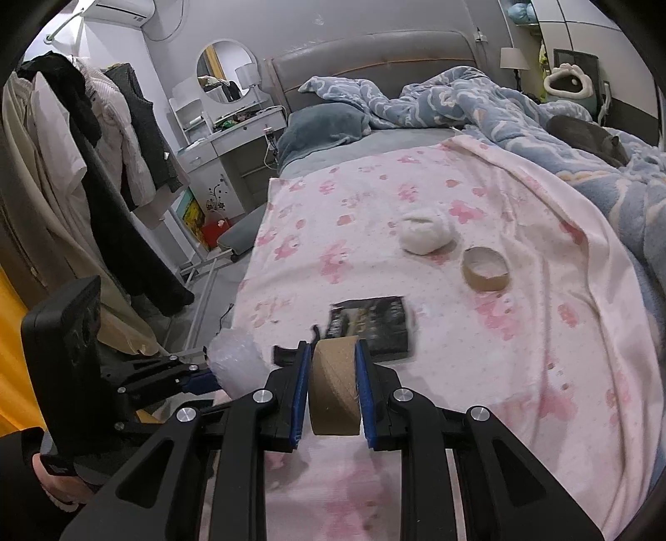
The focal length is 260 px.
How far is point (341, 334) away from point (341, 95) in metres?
1.21

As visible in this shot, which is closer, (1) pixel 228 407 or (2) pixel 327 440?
(1) pixel 228 407

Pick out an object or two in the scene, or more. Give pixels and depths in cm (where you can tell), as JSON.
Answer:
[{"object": "squashed brown cardboard tape ring", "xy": [334, 388]}, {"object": "white dresser", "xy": [225, 145], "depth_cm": 134.1}, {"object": "dark cat", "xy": [587, 135]}, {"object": "white crumpled ball", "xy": [424, 235], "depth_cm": 25.8}, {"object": "blue quilt", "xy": [499, 108], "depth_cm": 40.1}, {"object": "black packet", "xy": [371, 324], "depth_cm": 20.4}]

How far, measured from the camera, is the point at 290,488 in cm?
12.9

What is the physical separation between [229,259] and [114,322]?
0.91 metres

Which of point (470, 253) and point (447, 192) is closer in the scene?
point (470, 253)

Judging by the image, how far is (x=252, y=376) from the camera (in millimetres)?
141

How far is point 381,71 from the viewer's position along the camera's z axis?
122.2cm

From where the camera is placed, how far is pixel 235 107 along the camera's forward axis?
1403 mm

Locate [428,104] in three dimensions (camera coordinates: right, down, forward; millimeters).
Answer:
(336, -613, 688)

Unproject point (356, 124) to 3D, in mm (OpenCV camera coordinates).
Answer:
(94, -607, 862)

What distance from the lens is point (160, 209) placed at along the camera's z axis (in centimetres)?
97.8

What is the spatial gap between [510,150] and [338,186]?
354 mm

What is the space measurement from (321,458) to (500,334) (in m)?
0.17

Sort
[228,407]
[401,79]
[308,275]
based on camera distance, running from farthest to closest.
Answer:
[401,79], [308,275], [228,407]

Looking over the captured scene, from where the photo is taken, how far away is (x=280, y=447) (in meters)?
0.06

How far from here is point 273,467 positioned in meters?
0.15

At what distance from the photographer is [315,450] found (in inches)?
6.11
